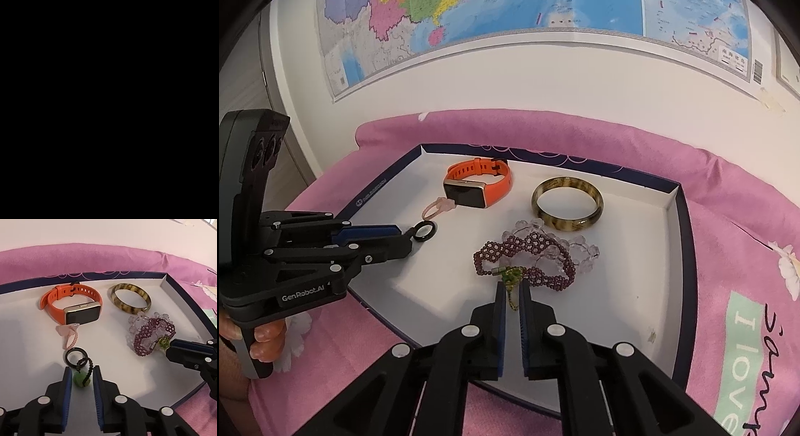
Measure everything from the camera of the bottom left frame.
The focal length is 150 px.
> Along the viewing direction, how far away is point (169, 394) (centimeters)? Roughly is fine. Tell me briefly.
Looking through the camera, point (169, 394) is about 14 centimeters away.
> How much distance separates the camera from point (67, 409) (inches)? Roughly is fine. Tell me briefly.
From where the picture was taken, point (67, 409) is about 3 inches away.
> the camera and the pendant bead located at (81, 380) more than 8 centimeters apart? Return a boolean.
true
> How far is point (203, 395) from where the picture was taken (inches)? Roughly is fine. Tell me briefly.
Seen from the camera, point (203, 395) lies at a depth of 6 inches.
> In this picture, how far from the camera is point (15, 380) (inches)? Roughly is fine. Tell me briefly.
Looking through the camera, point (15, 380) is about 4 inches away.
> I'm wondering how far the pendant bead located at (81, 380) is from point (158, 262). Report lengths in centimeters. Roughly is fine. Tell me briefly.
The pendant bead located at (81, 380) lies at a distance from point (158, 262) of about 31 centimeters.
